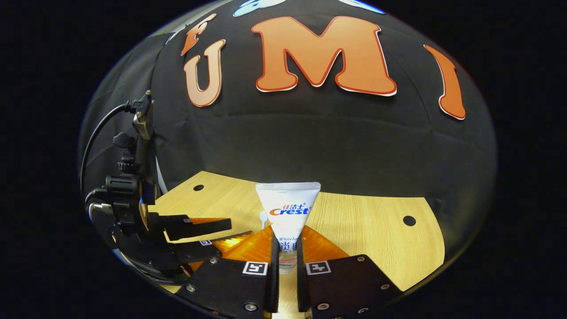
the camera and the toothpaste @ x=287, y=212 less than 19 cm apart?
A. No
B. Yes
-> B
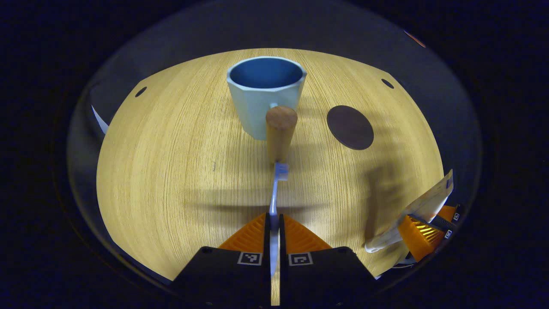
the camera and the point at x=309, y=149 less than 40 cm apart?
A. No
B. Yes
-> B
